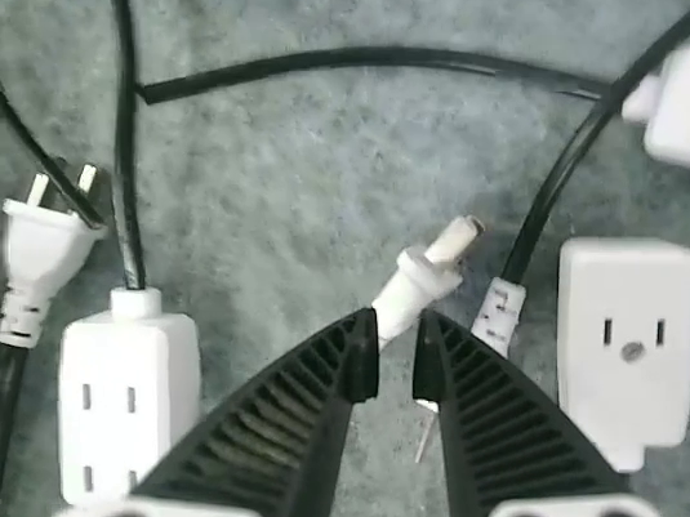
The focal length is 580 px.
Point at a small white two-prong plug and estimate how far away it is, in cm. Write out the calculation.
Location: (419, 276)
Endpoints: (401, 253), (442, 298)
Size in the image = √((442 − 401)² + (298 − 253)²) = 61 px
Physical size ≈ 1.7 cm
Distance = focal length × physical size / size in the image = 580 × 1.7 / 61 = 16.2 cm
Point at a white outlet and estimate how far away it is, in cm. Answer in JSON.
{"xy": [632, 339], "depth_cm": 14.5}
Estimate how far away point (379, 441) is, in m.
0.17
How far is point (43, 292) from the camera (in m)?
0.17
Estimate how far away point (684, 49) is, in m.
0.15
